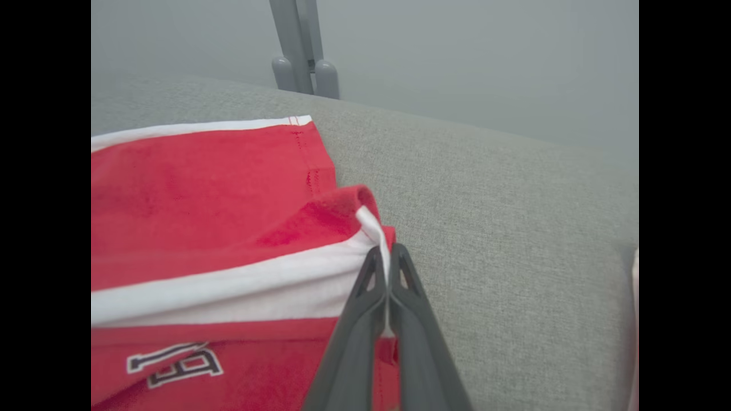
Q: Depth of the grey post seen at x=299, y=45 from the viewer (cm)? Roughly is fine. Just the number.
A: 49
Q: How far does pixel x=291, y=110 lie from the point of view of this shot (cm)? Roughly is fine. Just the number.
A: 25
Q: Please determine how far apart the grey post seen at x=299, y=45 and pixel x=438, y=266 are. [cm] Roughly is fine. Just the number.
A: 48
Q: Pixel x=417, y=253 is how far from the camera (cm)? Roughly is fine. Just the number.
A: 16
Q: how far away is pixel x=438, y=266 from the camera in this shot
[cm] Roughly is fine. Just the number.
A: 15
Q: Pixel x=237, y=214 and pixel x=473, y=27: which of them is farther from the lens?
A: pixel x=473, y=27
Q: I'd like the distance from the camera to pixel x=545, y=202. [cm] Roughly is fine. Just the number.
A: 18
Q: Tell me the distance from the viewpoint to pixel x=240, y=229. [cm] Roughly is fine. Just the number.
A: 16
